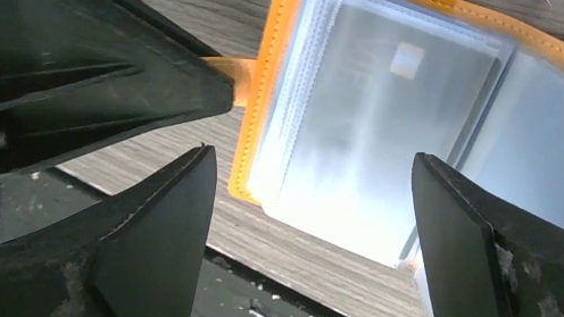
The gripper's remaining advance to be level with the card holder at <401, 73> is 2.9 centimeters.
To reach the card holder at <401, 73>, the hand has to go right.
